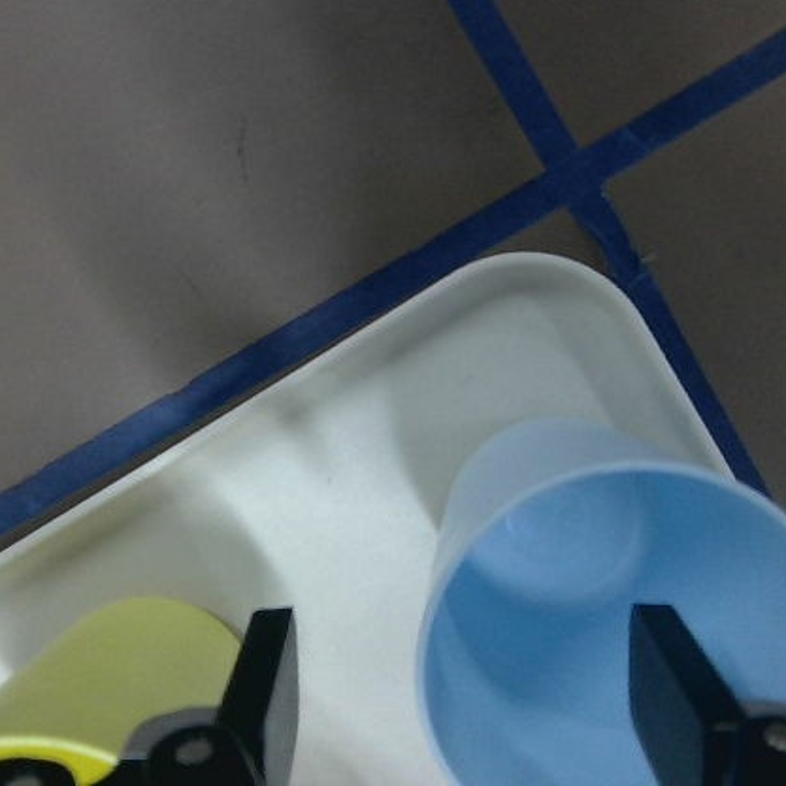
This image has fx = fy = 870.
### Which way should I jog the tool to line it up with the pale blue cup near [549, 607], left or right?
right

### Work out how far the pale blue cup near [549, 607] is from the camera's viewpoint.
0.224 metres

